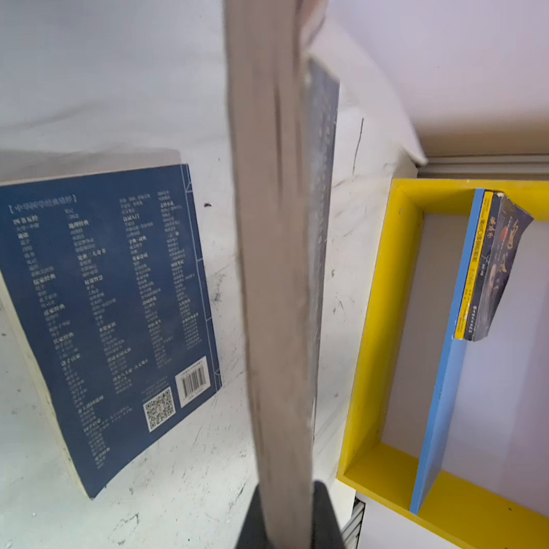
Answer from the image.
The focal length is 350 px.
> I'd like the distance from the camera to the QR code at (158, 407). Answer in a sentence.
The QR code at (158, 407) is at a depth of 27 cm.
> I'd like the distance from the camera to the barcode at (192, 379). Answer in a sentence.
The barcode at (192, 379) is at a depth of 29 cm.
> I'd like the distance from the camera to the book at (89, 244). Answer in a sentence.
The book at (89, 244) is at a depth of 20 cm.
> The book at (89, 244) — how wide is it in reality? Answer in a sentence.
The breadth of the book at (89, 244) is about 13 cm.
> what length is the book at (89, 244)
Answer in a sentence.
Tip to tip, the book at (89, 244) measures about 18 cm.
